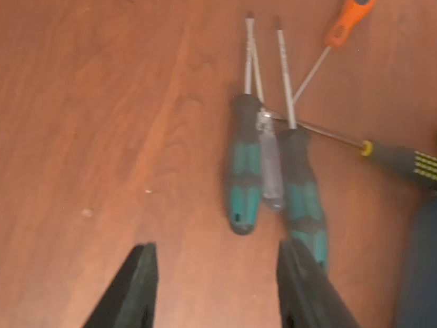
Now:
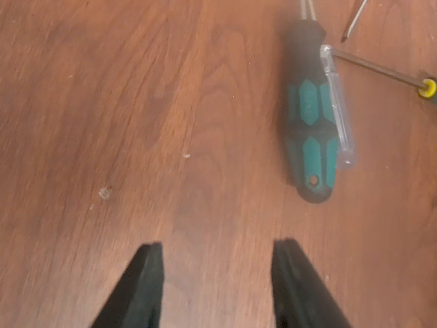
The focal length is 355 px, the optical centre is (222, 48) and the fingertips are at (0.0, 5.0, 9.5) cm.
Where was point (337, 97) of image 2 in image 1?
[269, 154]
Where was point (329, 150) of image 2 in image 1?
[251, 195]
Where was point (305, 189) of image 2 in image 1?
[232, 223]
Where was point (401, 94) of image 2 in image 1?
[343, 152]
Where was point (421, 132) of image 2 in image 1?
[362, 185]
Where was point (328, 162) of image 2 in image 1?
[249, 205]
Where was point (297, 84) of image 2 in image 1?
[233, 143]
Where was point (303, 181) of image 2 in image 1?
[230, 218]
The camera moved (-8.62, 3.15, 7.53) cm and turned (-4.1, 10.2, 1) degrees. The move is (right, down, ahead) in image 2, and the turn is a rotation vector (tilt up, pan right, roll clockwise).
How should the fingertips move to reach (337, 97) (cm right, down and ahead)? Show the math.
Match in image 1: (269, 154)
Lens distortion: small
With the camera's turn undone = (269, 154) rotated by (4.1, -10.2, -1) degrees = (207, 126)
Shift in x = 207 - 337 = -130 px
Pixels from centre = 207 - 222 = -15 px
Depth = (focal length · move right - pixels from centre · move ahead) / shift = (355 · (-8.62) - (-15) · 7.53) / (-130) = (-3060.1 - (-112.95)) / (-130) = -2947.15 / (-130) = 22.7 cm
Right of the camera ≈ 7.4 cm
Down from the camera ≈ 2.9 cm
Offset = (right, down, depth) - fingertips = (7.4, 2.9, 22.7) - (0.0, 5.0, 9.5) = (7.4, -2.1, 13.2) cm
Between the fingers? no
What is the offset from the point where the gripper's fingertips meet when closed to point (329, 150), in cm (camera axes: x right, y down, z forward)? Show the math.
Match in image 1: (251, 195)
Lens distortion: small
With the camera's turn undone = (251, 195) rotated by (4.1, -10.2, -1) degrees = (190, 166)
Shift in x = 190 - 329 = -139 px
Pixels from centre = 190 - 222 = -32 px
Depth = (focal length · move right - pixels from centre · move ahead) / shift = (355 · (-8.62) - (-32) · 7.53) / (-139) = (-3060.1 - (-240.96)) / (-139) = -2819.14 / (-139) = 20.3 cm
Right of the camera ≈ 6.2 cm
Down from the camera ≈ 5.5 cm
Offset = (right, down, depth) - fingertips = (6.2, 5.5, 20.3) - (0.0, 5.0, 9.5) = (6.2, 0.5, 10.8) cm
Between the fingers? no
